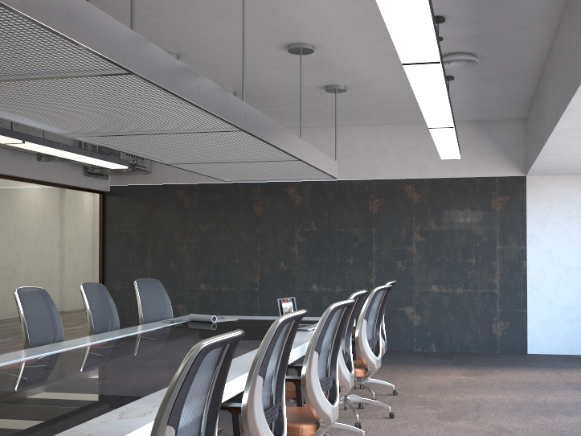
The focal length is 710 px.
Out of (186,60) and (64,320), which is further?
(64,320)

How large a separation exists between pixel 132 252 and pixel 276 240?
238cm

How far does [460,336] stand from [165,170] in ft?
17.2

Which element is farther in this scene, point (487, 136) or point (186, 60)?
point (487, 136)

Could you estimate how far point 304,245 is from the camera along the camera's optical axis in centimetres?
1084

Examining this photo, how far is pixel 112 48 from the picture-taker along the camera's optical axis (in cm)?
327

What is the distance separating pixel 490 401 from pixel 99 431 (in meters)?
4.85

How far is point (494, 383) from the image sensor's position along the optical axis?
767cm

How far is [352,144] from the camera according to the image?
10723 millimetres

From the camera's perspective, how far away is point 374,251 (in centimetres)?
1056

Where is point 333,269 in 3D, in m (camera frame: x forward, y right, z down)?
(10.70, 0.66, 0.77)

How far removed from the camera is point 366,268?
34.7 ft

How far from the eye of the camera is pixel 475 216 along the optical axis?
10.2 metres

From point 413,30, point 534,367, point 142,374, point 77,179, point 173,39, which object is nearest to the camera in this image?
point 413,30

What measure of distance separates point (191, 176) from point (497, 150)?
4.71 metres

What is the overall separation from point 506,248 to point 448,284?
0.98 meters

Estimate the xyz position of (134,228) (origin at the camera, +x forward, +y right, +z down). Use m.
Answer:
(11.58, -2.48, 0.18)

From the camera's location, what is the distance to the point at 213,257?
441 inches

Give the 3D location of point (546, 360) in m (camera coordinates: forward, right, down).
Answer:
(9.23, 3.41, 1.90)

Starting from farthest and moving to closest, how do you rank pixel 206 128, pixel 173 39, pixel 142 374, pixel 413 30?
pixel 173 39, pixel 206 128, pixel 142 374, pixel 413 30

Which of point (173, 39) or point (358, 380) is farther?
point (173, 39)

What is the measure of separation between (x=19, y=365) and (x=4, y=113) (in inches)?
61.9

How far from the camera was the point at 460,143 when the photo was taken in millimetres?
10300
